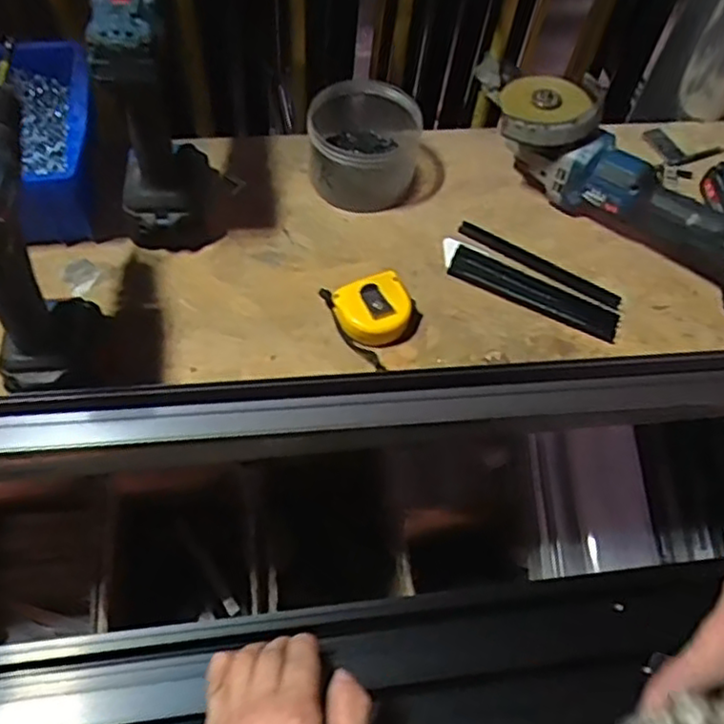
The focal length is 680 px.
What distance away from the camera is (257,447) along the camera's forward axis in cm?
59.3

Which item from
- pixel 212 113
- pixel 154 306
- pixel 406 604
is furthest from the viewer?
pixel 212 113

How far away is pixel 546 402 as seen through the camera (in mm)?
620

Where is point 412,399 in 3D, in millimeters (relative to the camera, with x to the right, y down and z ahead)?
(45, 33, 598)

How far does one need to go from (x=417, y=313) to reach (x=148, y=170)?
0.280 meters

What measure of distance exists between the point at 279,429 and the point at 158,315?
0.163 m

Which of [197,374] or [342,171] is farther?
[342,171]

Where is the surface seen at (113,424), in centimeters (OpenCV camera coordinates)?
(-20.7, 5.2, 56.3)

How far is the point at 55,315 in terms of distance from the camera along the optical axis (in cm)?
54.5

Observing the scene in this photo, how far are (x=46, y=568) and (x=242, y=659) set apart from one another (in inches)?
30.34

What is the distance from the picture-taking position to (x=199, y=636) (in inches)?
18.39

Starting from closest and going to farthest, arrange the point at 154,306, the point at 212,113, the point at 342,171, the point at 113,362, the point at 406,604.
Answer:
the point at 406,604 < the point at 113,362 < the point at 154,306 < the point at 342,171 < the point at 212,113

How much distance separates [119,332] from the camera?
610 mm

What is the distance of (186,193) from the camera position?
65.8cm

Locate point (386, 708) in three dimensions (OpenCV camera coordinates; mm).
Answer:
(18, 245, 474)

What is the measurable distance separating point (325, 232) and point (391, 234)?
0.225ft

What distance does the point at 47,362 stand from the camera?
1.743 feet

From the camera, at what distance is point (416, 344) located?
2.070 ft

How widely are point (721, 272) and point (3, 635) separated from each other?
1064 millimetres

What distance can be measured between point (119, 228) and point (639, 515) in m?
0.822

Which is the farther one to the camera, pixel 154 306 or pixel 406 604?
pixel 154 306

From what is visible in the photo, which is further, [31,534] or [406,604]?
[31,534]

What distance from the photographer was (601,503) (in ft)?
3.296
